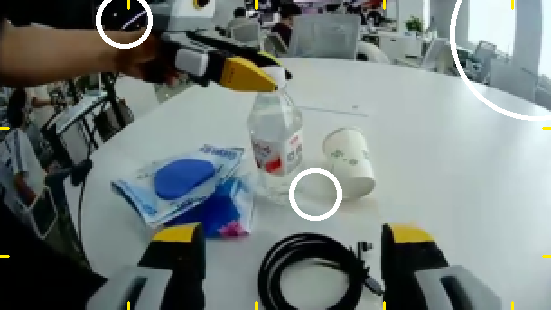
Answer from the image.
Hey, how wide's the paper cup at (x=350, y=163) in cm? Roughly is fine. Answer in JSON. {"estimate_cm": 6}
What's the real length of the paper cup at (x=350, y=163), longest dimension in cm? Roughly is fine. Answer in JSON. {"estimate_cm": 10}
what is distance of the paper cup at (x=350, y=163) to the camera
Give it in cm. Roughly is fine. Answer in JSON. {"estimate_cm": 25}
